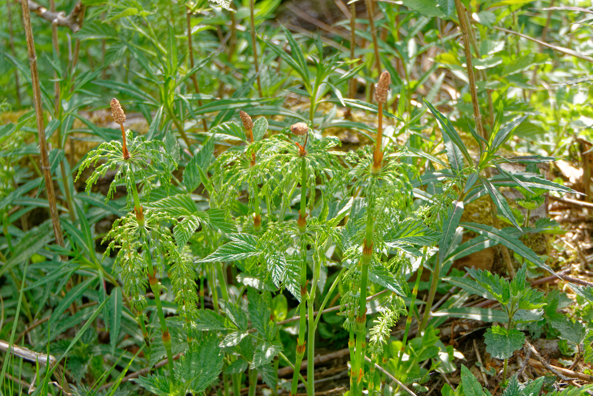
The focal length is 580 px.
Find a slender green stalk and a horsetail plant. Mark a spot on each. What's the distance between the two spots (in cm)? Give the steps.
Slender green stalk: pixel (154, 283), depth ≈ 43.9 cm
Horsetail plant: pixel (143, 224), depth ≈ 41.3 cm
Difference in the image plane ≈ 4.6 cm
Depth difference = 43.9 − 41.3 = 2.6 cm
Straight-line distance = √(difference in the image plane² + depth difference²) = √(4.6² + 2.6²) = 5.3 cm
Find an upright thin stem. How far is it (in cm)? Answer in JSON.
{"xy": [411, 309], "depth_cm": 50.2}
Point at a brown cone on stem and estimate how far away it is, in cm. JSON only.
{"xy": [120, 121], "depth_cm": 37.9}
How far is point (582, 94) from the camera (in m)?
0.74
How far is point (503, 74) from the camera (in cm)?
66.8
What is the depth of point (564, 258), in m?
0.65
